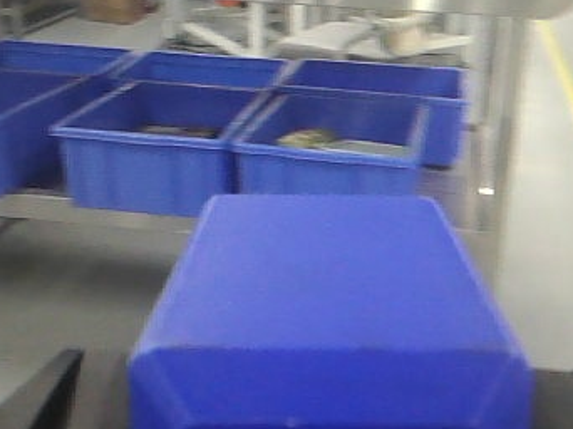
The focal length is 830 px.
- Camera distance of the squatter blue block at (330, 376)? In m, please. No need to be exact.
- Roughly 0.09 m
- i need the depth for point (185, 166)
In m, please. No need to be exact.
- Roughly 1.62 m
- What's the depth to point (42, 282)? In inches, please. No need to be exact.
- Roughly 84 in
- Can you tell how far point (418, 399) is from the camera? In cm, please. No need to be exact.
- Roughly 8 cm
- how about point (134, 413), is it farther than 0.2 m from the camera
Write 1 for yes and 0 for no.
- 0
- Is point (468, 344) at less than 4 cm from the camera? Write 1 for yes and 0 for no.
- 0
